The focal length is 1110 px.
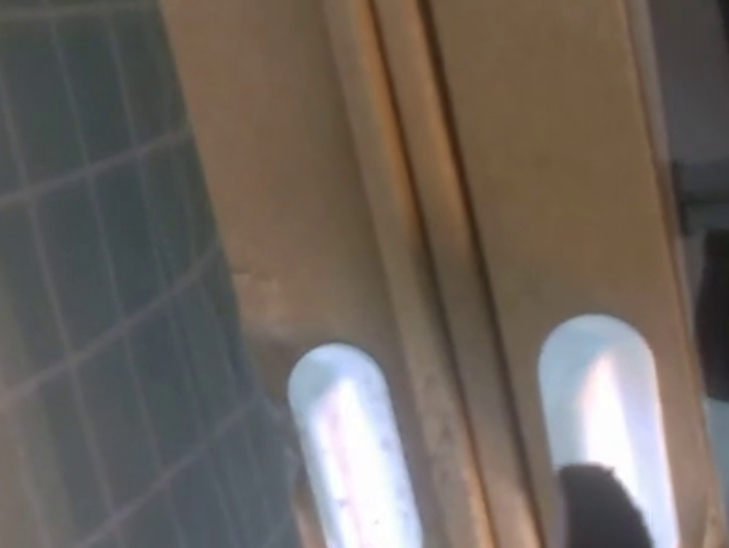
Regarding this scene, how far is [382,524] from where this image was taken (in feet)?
0.58

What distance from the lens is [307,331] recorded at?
0.588 ft

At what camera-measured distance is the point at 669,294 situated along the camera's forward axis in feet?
0.52

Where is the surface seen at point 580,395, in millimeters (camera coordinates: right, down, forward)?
(32, 18, 162)

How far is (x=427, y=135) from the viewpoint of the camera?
0.547ft

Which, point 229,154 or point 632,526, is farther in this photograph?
point 229,154

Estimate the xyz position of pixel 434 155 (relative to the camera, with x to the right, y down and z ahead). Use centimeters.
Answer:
(1.0, -1.8, 16.7)

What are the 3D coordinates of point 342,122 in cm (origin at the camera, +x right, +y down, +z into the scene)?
(-0.3, -2.3, 17.1)

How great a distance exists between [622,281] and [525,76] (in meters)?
0.03

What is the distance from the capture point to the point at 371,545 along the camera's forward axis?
177 millimetres

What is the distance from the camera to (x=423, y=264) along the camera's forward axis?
169 millimetres

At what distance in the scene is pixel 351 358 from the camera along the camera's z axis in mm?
176

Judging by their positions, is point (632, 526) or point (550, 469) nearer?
point (632, 526)

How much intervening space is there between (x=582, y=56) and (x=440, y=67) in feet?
0.07

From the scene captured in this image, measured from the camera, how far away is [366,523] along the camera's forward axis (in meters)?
0.18

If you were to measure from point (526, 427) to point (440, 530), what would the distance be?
0.077 feet

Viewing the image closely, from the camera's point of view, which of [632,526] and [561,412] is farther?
[561,412]

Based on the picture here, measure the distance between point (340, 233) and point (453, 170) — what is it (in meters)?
0.02

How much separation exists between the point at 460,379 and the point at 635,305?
2.9cm

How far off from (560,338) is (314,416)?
42mm

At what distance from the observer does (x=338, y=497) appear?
0.18m
